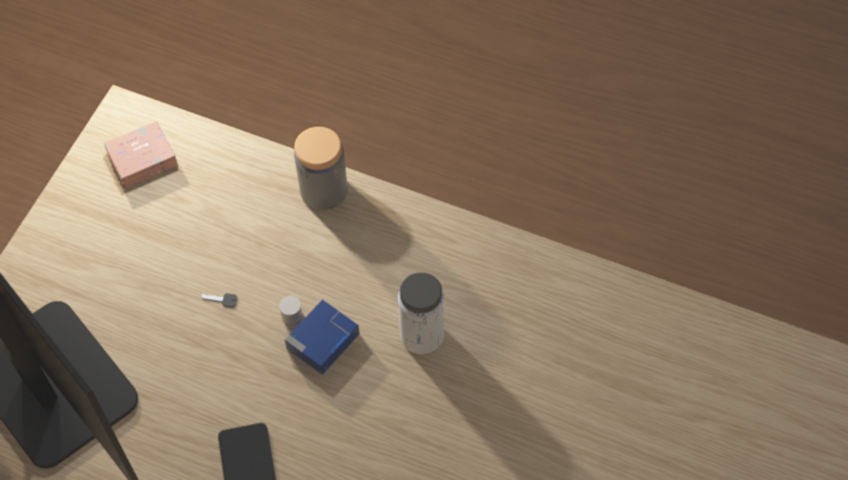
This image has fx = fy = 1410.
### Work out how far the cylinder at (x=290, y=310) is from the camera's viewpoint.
approximately 2.01 meters

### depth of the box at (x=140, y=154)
approximately 2.16 meters

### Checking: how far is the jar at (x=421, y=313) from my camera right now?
approximately 1.90 meters

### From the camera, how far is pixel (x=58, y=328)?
approximately 2.03 meters

